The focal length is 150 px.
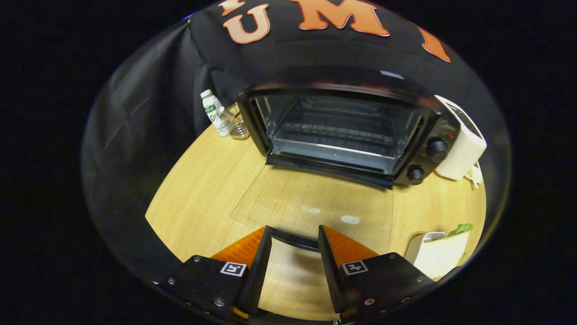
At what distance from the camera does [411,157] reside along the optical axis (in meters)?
0.176

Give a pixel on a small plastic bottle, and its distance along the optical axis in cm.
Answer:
(212,115), 38.6 cm

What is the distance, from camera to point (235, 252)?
0.092m

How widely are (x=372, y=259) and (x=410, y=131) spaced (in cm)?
20.5

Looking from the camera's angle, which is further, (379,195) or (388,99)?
(379,195)

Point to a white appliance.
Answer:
(462, 144)

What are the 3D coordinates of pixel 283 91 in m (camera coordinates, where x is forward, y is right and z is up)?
(0.185, -0.013, 0.125)

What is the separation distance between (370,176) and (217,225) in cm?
34.2

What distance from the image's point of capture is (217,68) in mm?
622

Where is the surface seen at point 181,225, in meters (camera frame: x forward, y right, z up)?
(0.283, -0.297, -0.176)

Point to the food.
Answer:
(439, 255)

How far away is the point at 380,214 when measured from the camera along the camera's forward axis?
22.4 centimetres

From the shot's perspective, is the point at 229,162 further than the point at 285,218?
Yes

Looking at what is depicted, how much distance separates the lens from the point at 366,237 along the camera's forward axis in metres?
0.207

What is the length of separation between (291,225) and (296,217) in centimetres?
1.9

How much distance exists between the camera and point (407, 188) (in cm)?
23.4

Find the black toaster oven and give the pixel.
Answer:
(346, 131)

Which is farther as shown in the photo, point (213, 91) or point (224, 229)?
point (213, 91)

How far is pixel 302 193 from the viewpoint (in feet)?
0.936

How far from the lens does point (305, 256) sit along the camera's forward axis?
21.3cm

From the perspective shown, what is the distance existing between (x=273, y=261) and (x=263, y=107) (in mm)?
326
